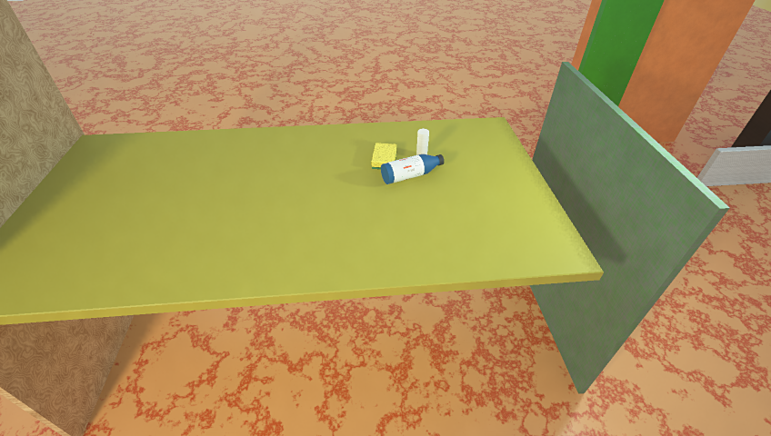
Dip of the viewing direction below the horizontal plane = 43 degrees
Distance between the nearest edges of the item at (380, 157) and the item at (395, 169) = 14 millimetres
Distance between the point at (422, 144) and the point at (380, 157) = 125 millimetres
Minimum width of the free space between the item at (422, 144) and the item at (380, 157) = 59 millimetres
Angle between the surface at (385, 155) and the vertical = 90 degrees
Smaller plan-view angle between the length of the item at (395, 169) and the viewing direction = 66 degrees
